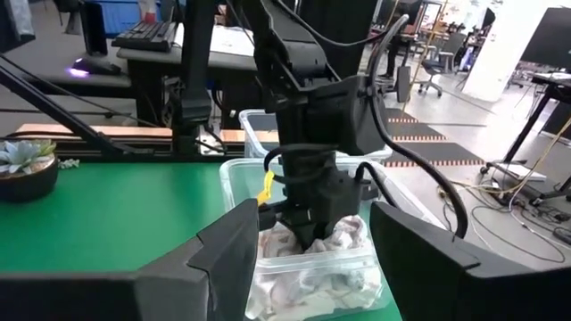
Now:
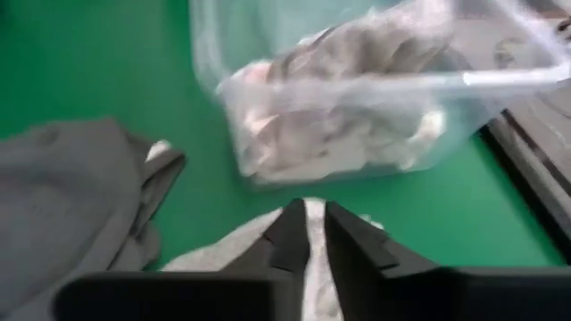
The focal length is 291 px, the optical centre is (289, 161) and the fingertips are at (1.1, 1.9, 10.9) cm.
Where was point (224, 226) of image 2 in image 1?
out of view
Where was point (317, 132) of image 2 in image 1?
[296, 289]
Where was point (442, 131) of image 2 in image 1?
[383, 282]
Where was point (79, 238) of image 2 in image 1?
out of view
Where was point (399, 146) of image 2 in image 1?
[355, 294]
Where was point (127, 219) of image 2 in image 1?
out of view
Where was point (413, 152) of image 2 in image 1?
[368, 296]
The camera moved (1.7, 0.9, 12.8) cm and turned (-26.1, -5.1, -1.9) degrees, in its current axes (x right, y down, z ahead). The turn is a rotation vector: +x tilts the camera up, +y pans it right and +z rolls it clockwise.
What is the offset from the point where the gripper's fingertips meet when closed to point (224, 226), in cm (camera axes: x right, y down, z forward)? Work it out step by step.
In image 1: out of view, so can't triangulate
Estimated depth: about 25.6 cm
Right of the camera = (x - centre x) * depth / focal length = (224 - 289) * 25.6 / 291 = -5.7 cm
Down from the camera = (y - centre y) * depth / focal length = (226 - 161) * 25.6 / 291 = 5.7 cm
Offset = (right, down, depth) - fingertips = (-5.7, 5.7, 25.6) - (1.1, 1.9, 10.9) = (-6.8, 3.8, 14.7) cm
Would the fingertips close on that exact spot? no
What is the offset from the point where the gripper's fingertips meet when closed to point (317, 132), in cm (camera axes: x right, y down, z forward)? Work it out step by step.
In image 1: (296, 289)
Lens distortion: small, but the point shifts too little to triangulate reliably
Estimated depth: about 22.2 cm
Right of the camera = (x - centre x) * depth / focal length = (317 - 289) * 22.2 / 291 = 2.1 cm
Down from the camera = (y - centre y) * depth / focal length = (132 - 161) * 22.2 / 291 = -2.2 cm
Offset = (right, down, depth) - fingertips = (2.1, -2.2, 22.2) - (1.1, 1.9, 10.9) = (1.0, -4.1, 11.3) cm
Would the fingertips close on that exact spot? no
